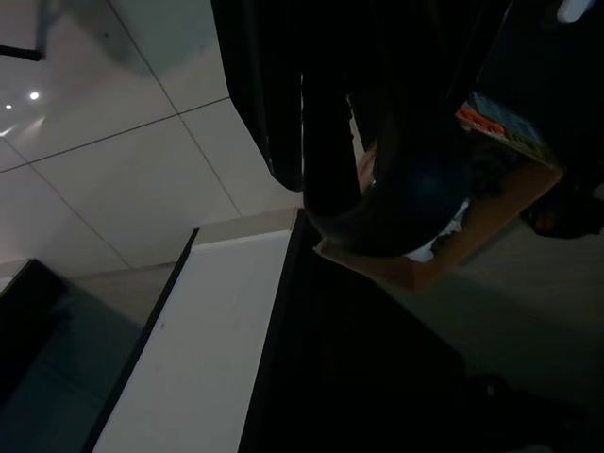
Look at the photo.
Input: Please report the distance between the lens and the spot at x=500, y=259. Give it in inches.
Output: Somewhere near 34.9 in.
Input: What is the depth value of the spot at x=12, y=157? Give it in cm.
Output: The camera is 91.9 cm from the spot at x=12, y=157.
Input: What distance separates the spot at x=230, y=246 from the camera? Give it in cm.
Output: About 90.0 cm from the camera.
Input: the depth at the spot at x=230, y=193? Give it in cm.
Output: The spot at x=230, y=193 sits about 90.2 cm away.
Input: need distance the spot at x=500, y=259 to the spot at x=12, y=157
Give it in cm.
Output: Best guess: 124.0 cm.
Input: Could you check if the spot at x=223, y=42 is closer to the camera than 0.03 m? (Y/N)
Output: N.
